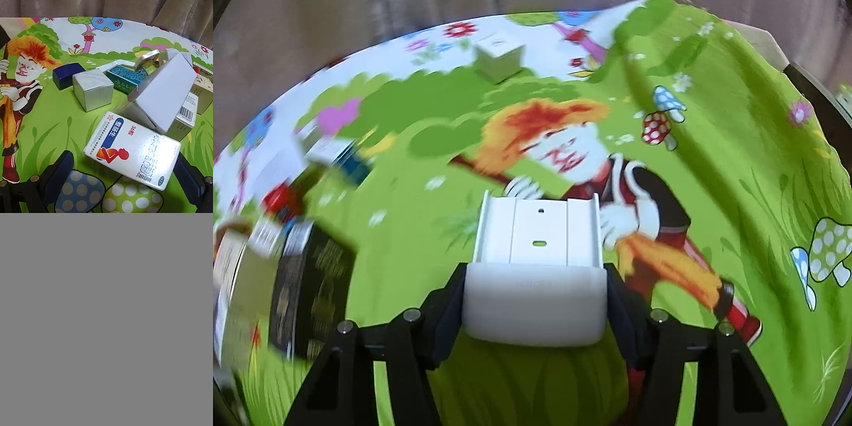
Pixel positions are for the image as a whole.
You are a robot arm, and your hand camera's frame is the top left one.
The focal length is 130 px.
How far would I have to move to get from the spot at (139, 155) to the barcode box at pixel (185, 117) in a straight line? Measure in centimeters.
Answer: 7.5
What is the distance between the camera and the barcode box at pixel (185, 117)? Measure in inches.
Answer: 4.7
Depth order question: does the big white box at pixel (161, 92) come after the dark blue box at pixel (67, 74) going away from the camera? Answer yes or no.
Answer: no
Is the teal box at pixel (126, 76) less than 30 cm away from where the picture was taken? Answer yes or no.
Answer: yes
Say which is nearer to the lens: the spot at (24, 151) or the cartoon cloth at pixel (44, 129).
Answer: spot at (24, 151)
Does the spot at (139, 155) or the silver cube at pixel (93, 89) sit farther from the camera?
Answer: silver cube at pixel (93, 89)
